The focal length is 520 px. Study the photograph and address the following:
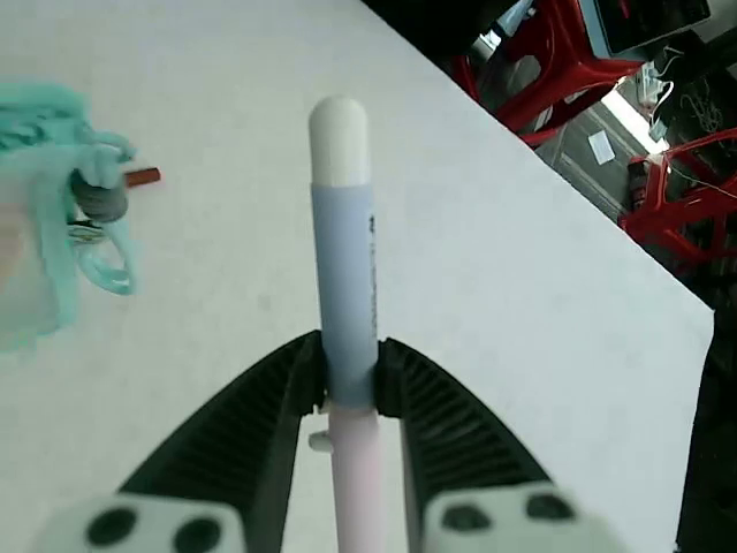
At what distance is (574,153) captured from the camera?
1.727 m

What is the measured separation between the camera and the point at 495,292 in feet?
1.534

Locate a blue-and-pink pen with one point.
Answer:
(343, 288)

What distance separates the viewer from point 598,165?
1.771m

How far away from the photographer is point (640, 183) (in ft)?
6.091

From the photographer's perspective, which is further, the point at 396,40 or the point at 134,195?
the point at 396,40

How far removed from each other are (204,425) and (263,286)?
0.278 meters

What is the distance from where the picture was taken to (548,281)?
19.71 inches

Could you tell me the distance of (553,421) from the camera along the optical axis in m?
0.466

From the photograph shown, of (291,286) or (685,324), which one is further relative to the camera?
(685,324)

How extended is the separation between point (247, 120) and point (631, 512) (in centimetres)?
48.4

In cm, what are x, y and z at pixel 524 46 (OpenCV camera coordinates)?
(36.6, -58.3, 132.1)

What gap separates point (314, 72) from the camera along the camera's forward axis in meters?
0.425

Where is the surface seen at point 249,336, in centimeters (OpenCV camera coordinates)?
(-9.0, 4.1, 35.6)

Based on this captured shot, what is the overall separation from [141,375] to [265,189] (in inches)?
6.04

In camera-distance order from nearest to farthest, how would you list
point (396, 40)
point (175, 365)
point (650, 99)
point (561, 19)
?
point (175, 365)
point (396, 40)
point (561, 19)
point (650, 99)

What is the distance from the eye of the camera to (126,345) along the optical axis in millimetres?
320

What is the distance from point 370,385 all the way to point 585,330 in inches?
17.05
